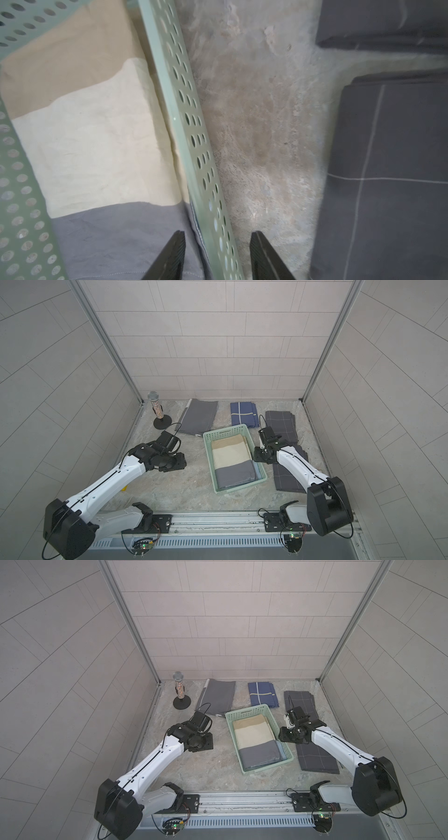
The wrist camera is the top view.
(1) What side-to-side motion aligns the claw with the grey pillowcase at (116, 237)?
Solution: left 11 cm
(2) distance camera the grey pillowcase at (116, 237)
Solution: 16 cm
